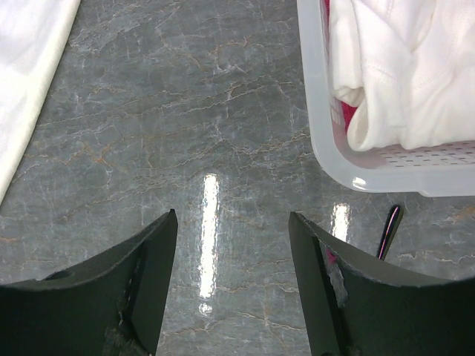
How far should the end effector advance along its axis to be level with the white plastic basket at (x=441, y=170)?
about 3.3 cm
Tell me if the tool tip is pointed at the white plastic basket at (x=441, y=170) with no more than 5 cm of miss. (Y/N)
N
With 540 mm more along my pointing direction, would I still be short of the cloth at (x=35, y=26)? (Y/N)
N
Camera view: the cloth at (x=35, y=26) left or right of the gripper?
left
